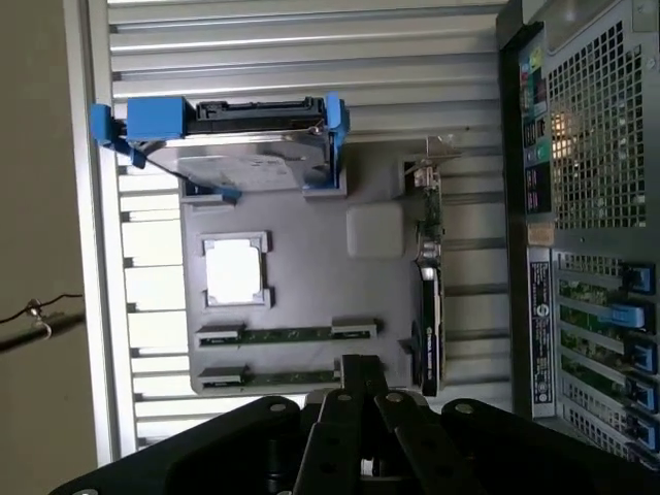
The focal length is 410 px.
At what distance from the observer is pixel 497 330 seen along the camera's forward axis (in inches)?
13.83

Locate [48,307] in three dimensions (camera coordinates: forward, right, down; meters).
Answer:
(0.558, -0.390, 0.077)

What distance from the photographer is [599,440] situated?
0.910ft

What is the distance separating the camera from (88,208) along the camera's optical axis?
34.7 centimetres

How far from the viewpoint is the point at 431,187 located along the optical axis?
0.871 feet

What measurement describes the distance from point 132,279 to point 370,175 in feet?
0.737

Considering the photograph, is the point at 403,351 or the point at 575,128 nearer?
the point at 575,128

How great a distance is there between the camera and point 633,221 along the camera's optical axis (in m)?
0.215

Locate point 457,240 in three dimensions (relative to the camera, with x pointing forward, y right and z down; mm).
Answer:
(350, 110, -10)

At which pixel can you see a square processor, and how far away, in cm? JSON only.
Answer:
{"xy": [235, 270], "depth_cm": 32.9}

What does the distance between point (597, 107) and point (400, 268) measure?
0.174 m

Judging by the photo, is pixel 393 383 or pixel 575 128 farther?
pixel 393 383

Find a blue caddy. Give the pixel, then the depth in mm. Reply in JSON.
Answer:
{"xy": [248, 144], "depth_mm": 201}

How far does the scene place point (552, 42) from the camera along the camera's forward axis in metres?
0.280

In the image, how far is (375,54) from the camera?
0.345 m

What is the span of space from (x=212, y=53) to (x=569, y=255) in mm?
335

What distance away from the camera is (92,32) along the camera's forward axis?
34.6 centimetres

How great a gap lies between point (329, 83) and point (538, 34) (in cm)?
16.3

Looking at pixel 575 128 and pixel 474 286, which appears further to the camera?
pixel 474 286

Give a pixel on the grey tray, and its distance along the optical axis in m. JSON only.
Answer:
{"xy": [309, 222], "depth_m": 0.341}
